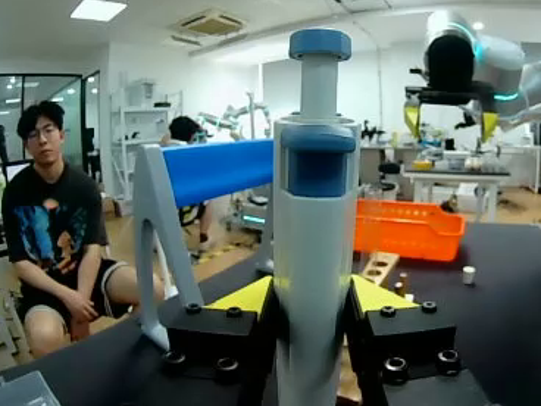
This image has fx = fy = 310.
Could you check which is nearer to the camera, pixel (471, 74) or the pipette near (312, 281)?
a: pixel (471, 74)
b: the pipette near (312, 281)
b: the pipette near (312, 281)
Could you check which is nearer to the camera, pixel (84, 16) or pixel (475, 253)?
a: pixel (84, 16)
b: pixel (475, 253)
b: pixel (475, 253)
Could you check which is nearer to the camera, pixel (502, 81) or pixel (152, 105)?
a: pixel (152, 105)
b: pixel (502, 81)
b: pixel (502, 81)
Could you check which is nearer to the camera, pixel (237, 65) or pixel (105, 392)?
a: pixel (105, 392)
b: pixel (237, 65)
a: pixel (105, 392)
